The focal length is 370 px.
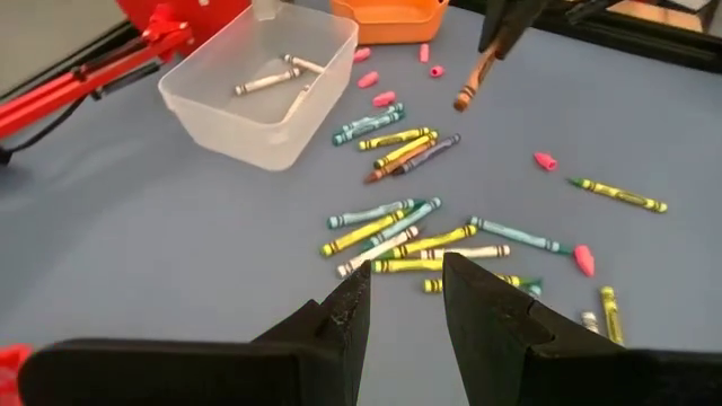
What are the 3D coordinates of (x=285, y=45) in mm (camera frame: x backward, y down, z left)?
(-445, -197, 96)

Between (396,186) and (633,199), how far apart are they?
230mm

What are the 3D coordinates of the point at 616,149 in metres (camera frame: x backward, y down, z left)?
(-0.395, -0.062, -0.276)

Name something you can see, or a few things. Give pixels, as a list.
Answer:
- clear tub (262, 84)

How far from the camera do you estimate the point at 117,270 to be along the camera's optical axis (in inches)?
11.19

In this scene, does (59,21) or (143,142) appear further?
(59,21)

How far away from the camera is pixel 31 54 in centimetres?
42.4

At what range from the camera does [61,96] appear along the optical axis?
12.43 inches

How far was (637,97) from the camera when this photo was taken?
452 millimetres

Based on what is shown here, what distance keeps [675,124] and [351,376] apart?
533mm

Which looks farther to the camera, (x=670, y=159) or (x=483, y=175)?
(x=670, y=159)

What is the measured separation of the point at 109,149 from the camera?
1.163 ft

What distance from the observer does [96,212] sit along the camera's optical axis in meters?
0.313

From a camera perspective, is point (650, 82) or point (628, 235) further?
point (650, 82)

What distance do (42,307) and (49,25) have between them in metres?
0.402

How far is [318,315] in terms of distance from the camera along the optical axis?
6.5cm

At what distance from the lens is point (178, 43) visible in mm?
374

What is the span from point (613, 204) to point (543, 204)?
0.071 metres
